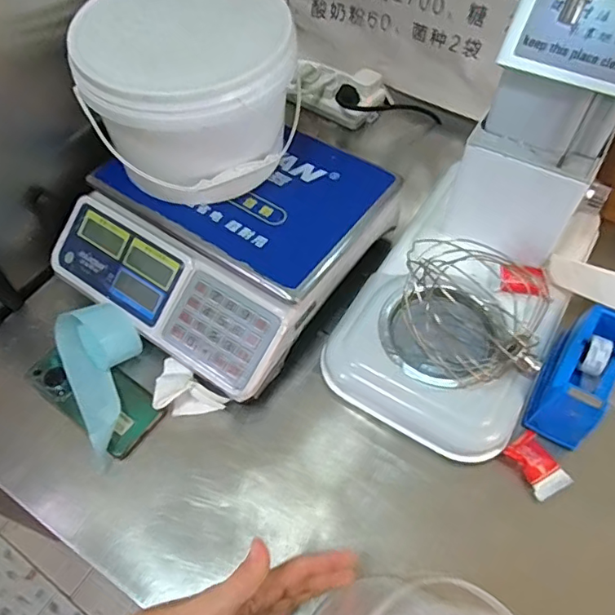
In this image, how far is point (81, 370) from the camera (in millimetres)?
594

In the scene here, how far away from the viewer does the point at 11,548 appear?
1192mm

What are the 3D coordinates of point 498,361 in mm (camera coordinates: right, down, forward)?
(204, 58, 568)

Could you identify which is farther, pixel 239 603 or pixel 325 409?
pixel 325 409

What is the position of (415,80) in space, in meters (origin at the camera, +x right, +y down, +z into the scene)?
(0.175, -0.369, 0.862)

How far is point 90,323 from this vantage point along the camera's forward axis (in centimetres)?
60.7

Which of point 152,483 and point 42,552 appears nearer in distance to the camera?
point 152,483

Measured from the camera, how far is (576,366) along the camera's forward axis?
55.2 centimetres

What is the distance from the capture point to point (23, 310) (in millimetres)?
666

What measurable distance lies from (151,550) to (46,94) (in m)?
0.55

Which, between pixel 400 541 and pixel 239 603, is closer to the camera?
pixel 239 603

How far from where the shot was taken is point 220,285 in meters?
0.58

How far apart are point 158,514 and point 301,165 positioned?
433 millimetres

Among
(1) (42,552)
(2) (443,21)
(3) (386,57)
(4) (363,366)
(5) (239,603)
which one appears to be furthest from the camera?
(1) (42,552)

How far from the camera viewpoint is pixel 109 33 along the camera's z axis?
0.52 meters

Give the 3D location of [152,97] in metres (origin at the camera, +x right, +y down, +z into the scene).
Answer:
(-0.147, -0.198, 0.489)

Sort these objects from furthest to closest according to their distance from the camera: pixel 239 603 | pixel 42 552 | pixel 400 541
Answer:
pixel 42 552
pixel 400 541
pixel 239 603

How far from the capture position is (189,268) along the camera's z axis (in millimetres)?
591

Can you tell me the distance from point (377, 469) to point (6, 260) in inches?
20.65

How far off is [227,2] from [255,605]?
554 mm

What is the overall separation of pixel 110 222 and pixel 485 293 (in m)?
0.46

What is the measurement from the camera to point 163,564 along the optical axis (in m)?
0.51

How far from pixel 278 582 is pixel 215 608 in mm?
58
